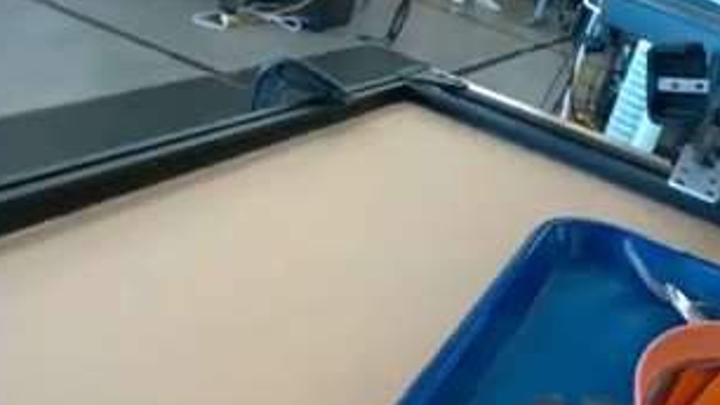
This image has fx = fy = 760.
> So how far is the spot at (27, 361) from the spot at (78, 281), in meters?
0.070m
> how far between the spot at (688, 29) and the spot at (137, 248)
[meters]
0.967m
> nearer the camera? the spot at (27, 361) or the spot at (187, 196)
The spot at (27, 361)
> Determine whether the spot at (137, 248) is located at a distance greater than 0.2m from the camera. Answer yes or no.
Yes
